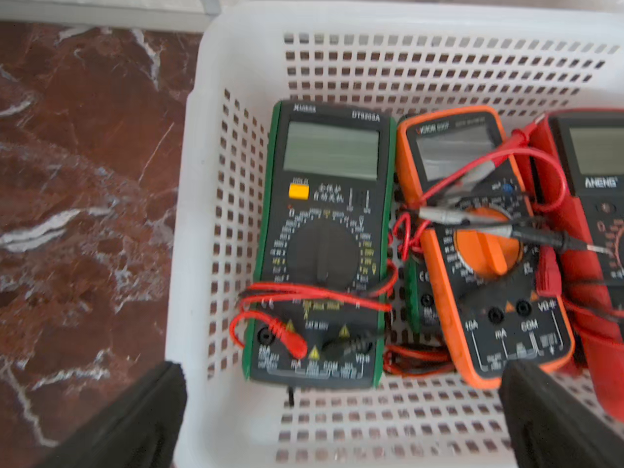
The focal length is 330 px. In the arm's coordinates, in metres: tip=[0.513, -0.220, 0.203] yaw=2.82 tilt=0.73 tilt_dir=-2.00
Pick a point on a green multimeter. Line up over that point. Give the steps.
Green multimeter: pixel (321, 244)
Where the gripper would land: (326, 331)
Error right in the picture ~ -0.003 m
Error up in the picture ~ 0.046 m
Picture right, in the arm's axes = (cos(yaw), sin(yaw)) = (cos(2.82), sin(2.82)) = (-0.949, 0.316)
Picture up, in the arm's axes = (-sin(yaw), cos(yaw)) = (-0.316, -0.949)
Move = error right * picture right + error up * picture up = -0.003 * (-0.949, 0.316) + 0.046 * (-0.316, -0.949) = (-0.012, -0.045) m
Goal = tip + move = (0.513, -0.220) + (-0.012, -0.045) = (0.501, -0.265) m
Distance to move = sqrt((-0.012)**2 + (-0.045)**2) = 0.047 m
Lined up before the move (within 0.02 m)? 0.047 >= 0.02, so no
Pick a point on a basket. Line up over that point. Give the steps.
Basket: pixel (434, 16)
Where the gripper would land: (326, 331)
Error right in the picture ~ 0.071 m
Error up in the picture ~ 0.188 m
Picture right, in the arm's axes = (cos(yaw), sin(yaw)) = (cos(2.82), sin(2.82)) = (-0.949, 0.316)
Picture up, in the arm's axes = (-sin(yaw), cos(yaw)) = (-0.316, -0.949)
Move = error right * picture right + error up * picture up = 0.071 * (-0.949, 0.316) + 0.188 * (-0.316, -0.949) = (-0.127, -0.156) m
Goal = tip + move = (0.513, -0.220) + (-0.127, -0.156) = (0.386, -0.376) m
Distance to move = sqrt((-0.127)**2 + (-0.156)**2) = 0.201 m
Lined up before the move (within 0.02 m)? 0.201 >= 0.02, so no
